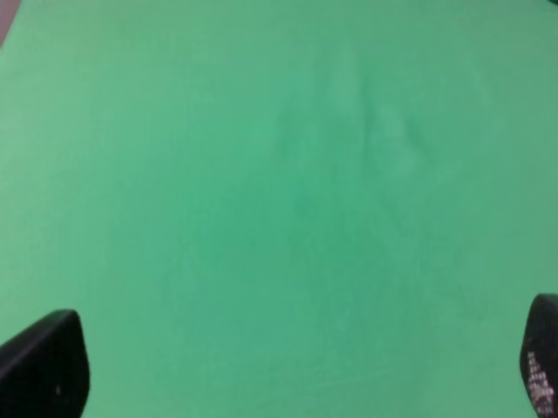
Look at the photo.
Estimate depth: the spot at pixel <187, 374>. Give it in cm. 33.5 centimeters.
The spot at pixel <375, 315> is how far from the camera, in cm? 35.6 centimeters.
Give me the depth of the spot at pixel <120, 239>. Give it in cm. 39.5 centimeters.
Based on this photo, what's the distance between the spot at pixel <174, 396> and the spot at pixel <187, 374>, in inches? 0.6 inches.
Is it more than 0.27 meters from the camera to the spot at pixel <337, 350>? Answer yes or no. Yes.
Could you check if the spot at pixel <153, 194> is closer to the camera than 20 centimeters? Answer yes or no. No.
